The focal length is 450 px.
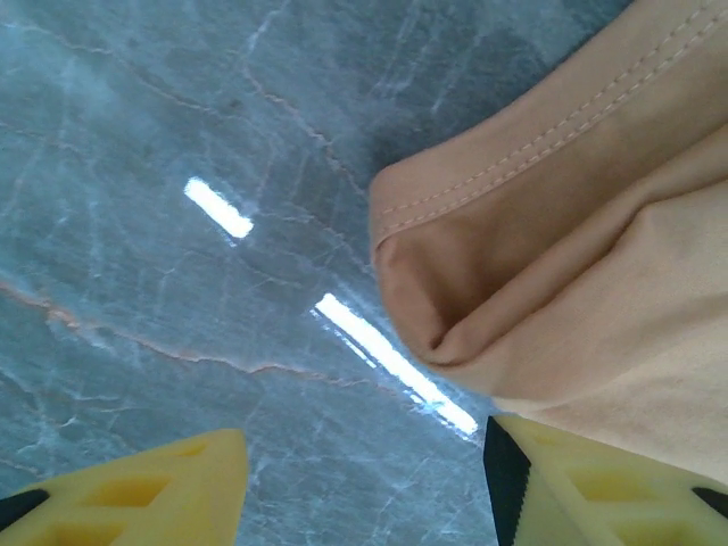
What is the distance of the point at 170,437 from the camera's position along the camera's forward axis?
141 millimetres

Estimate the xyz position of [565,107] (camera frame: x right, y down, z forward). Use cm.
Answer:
(4.2, -3.4, 9.0)

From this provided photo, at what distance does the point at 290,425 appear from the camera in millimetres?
135

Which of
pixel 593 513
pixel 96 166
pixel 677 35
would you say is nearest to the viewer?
pixel 593 513

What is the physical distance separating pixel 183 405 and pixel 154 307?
3.4cm

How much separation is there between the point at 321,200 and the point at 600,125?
0.061 meters

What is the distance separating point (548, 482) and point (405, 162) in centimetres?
6.4

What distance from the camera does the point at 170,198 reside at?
10.6cm

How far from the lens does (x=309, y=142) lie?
98 millimetres

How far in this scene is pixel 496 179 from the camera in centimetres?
9.7

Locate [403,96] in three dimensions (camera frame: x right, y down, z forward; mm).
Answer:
(9, -37, 92)

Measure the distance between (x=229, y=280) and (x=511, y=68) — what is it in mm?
81

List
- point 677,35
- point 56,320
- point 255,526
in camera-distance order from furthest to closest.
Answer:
1. point 255,526
2. point 56,320
3. point 677,35

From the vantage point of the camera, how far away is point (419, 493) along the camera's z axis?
0.143 meters

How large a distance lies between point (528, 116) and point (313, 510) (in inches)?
5.39

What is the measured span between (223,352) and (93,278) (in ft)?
0.128

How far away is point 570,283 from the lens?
0.320 feet

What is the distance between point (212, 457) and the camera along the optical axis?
0.247 ft

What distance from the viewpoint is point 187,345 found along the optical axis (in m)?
0.125

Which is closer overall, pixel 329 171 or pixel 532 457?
pixel 532 457

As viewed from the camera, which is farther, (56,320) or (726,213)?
(56,320)

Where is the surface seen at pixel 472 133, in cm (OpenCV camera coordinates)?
(2.4, -2.9, 9.3)

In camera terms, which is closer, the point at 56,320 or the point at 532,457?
the point at 532,457
